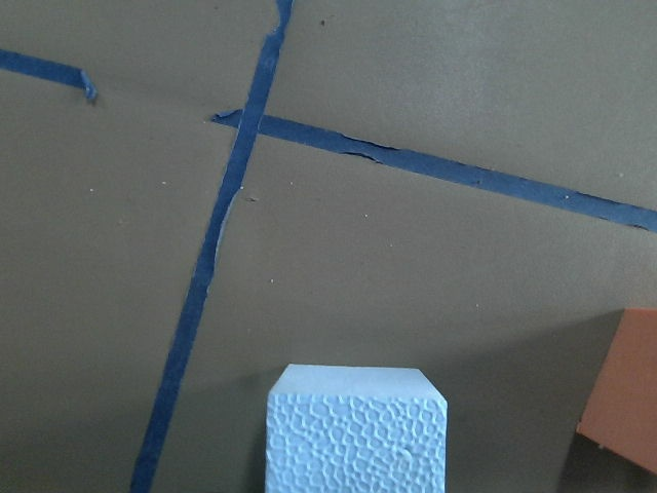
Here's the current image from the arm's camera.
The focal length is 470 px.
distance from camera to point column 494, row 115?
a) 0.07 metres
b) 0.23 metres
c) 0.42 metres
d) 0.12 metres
b

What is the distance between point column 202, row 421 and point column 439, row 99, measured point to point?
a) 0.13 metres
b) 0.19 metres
b

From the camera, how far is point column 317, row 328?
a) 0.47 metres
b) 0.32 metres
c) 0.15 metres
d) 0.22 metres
d

